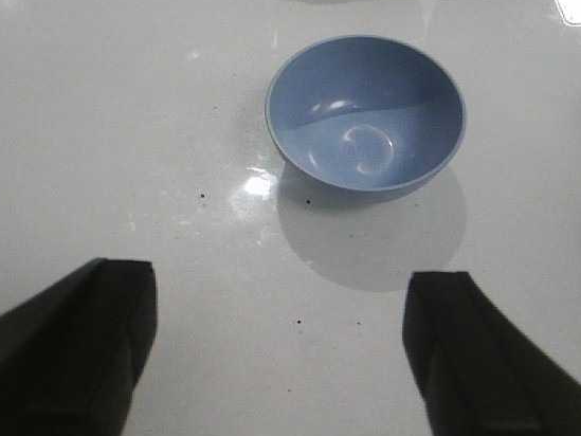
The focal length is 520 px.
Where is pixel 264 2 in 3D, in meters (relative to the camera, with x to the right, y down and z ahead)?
(-0.025, -0.203, 0.478)

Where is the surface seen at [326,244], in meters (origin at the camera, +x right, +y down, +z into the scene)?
(0.025, 0.019, 0.364)

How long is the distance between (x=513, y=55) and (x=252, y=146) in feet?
0.785

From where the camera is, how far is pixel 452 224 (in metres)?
0.369

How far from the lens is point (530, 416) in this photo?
74 millimetres

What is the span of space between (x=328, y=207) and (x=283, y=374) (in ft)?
0.391

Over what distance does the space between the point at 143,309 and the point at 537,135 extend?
38.0cm

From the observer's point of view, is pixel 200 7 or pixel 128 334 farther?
pixel 200 7

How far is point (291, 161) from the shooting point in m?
0.328

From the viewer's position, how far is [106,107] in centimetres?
42.3

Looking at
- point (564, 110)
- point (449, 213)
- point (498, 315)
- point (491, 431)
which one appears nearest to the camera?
point (491, 431)

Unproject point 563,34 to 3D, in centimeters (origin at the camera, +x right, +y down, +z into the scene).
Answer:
(23.9, -16.1, 44.9)

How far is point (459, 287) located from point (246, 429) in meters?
0.242

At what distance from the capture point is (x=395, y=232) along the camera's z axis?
0.367 m

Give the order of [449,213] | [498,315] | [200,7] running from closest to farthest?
1. [498,315]
2. [449,213]
3. [200,7]

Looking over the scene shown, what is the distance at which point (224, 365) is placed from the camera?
12.94 inches

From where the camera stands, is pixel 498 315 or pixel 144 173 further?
pixel 144 173

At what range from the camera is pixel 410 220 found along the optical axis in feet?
1.218

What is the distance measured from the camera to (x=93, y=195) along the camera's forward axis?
385mm

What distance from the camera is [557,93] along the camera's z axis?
41.9cm

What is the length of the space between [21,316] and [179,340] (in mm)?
258

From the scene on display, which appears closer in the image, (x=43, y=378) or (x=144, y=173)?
(x=43, y=378)

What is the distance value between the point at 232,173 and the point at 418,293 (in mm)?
301
